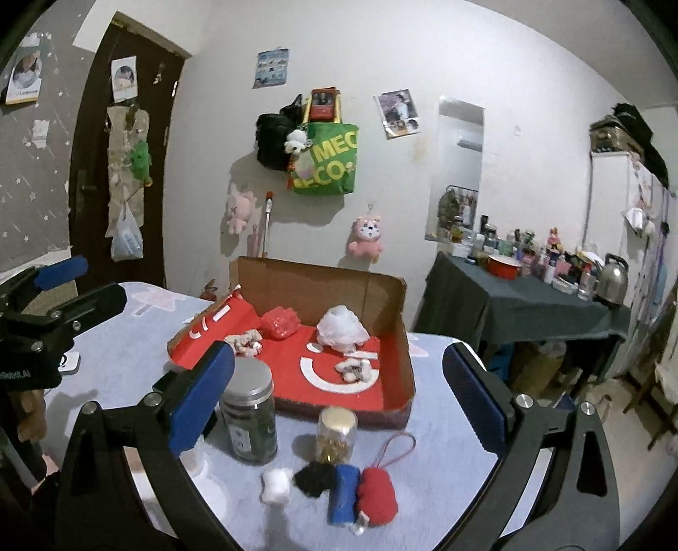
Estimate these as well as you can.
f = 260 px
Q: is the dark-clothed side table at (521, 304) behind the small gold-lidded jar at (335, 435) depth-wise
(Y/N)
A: Y
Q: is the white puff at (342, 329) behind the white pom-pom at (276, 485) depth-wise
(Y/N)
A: Y
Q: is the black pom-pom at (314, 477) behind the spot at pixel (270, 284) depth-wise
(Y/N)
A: N
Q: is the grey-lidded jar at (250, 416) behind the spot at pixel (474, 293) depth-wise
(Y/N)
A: N
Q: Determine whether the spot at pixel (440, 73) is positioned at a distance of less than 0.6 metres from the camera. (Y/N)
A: N
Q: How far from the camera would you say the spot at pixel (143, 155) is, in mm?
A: around 1100 millimetres
